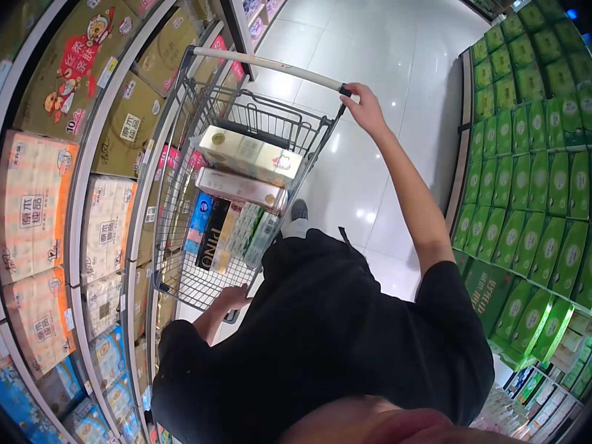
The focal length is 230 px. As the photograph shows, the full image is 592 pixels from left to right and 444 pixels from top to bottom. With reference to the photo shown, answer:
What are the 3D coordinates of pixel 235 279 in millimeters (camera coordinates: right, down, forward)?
(-276, 265, 992)

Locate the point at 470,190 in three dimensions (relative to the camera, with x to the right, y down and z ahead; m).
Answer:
(1.155, -0.205, 1.176)

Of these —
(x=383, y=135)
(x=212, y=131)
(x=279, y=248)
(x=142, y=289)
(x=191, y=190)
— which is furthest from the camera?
(x=191, y=190)

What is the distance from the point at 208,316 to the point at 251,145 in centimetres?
53.7

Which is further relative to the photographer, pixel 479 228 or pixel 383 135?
pixel 479 228

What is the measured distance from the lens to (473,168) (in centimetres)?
117.1

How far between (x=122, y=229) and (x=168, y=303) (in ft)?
2.312

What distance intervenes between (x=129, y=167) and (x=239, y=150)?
43.7cm

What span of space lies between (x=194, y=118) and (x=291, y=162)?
641 millimetres

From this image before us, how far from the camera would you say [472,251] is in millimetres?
1067

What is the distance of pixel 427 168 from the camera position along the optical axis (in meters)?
1.425

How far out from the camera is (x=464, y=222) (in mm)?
1175

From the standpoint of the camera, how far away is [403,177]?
0.398 meters

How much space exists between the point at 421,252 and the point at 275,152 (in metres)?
0.536

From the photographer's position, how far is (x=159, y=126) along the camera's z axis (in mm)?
739

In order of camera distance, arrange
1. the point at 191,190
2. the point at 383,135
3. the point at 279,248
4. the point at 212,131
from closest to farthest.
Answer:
the point at 383,135
the point at 279,248
the point at 212,131
the point at 191,190

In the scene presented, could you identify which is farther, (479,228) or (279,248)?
(479,228)

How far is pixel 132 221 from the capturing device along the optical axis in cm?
77.0

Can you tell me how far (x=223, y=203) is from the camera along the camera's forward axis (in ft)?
3.088

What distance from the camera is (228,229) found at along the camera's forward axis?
3.085 ft

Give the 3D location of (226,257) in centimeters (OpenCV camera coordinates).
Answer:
(-29.5, 15.1, 93.1)

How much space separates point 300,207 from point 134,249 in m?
0.974
